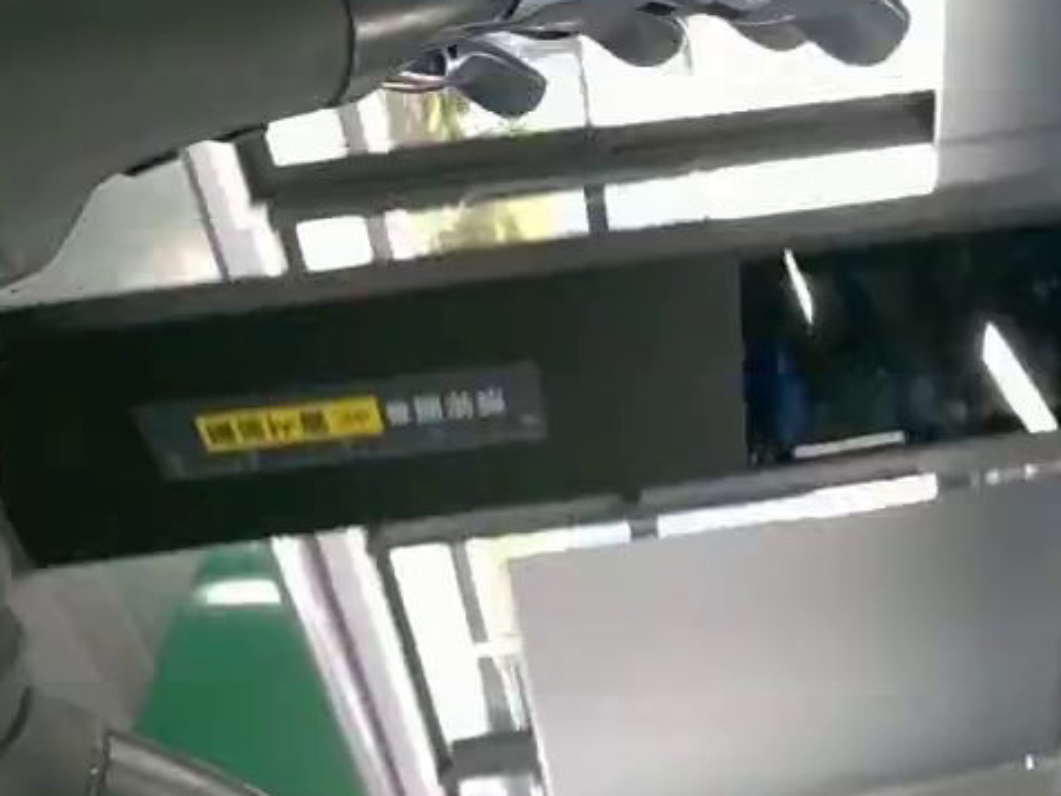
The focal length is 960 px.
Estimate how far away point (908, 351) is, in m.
0.51
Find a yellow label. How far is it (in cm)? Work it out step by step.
Location: (317, 422)
Opposite edges: (202, 434), (379, 415)
Span in the image = sqrt((379 - 202)^2 + (434 - 415)^2) = 178 px
Physical span ≈ 9.5 cm
Depth = focal length * physical span / span in the image = 960 * 9.5 / 178 = 51.2 cm
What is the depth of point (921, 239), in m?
0.47
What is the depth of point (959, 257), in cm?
47.9
